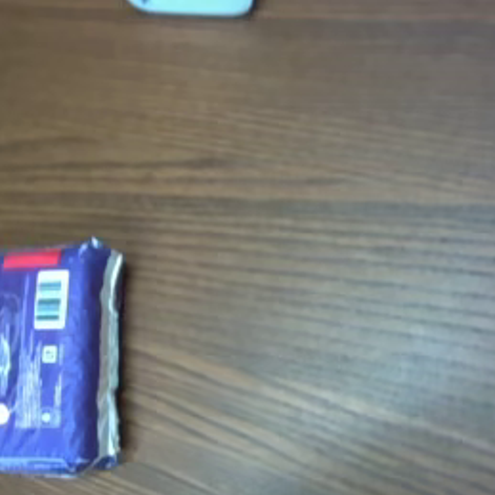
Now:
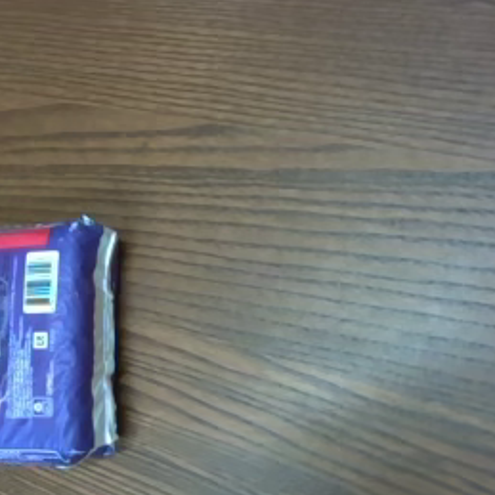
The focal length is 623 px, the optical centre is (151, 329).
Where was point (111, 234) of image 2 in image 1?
[118, 256]
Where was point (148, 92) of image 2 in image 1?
[153, 127]
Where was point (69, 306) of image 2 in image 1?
[78, 323]
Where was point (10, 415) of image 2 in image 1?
[19, 425]
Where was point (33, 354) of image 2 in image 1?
[42, 367]
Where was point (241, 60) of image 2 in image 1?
[240, 99]
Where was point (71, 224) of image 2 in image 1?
[81, 246]
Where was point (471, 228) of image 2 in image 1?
[451, 256]
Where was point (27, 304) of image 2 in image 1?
[38, 320]
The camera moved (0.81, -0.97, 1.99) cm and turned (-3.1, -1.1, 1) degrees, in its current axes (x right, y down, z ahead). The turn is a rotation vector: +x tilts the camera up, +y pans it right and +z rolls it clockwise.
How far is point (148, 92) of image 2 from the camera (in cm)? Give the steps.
Same point in image 1: (153, 127)
Lens distortion: small
With the camera's turn undone = (153, 127) rotated by (3.1, 1.1, -1) degrees = (161, 89)
Disparity in x = 161 - 148 = 13 px
Pixels from centre = 161 - 151 = 10 px
Depth = (focal length * move right - pixels from centre * move ahead) / disparity = (623 * 0.81 - 10 * 1.99) / 13 = (504.63 - 19.9) / 13 = 484.73 / 13 = 37.3 cm
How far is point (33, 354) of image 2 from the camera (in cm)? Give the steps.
Same point in image 1: (42, 367)
Lens distortion: small
With the camera's turn undone = (42, 367) rotated by (3.1, 1.1, -1) degrees = (55, 335)
Disparity in x = 55 - 33 = 22 px
Pixels from centre = 55 - 151 = -96 px
Depth = (focal length * move right - pixels from centre * move ahead) / disparity = (623 * 0.81 - (-96) * 1.99) / 22 = (504.63 - (-191.04)) / 22 = 695.67 / 22 = 31.6 cm
